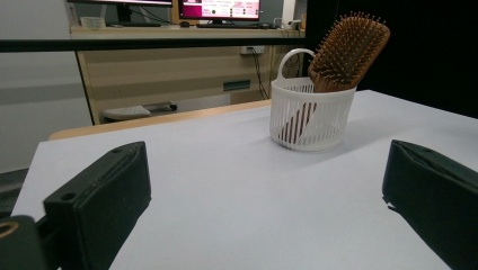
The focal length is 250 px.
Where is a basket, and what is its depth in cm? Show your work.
Position in the image: (309, 114)
Edges: (272, 91), (348, 112)
Apparent span = √((348 - 272)² + (112 - 91)²) = 79 px
True span ≈ 11.8 cm
Distance = focal length × true span / apparent span = 250 × 11.8 / 79 = 37.3 cm
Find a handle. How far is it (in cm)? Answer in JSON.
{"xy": [295, 51], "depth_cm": 38.9}
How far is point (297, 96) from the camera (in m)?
0.332
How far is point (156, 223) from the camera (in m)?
0.236
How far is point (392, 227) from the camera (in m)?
0.237
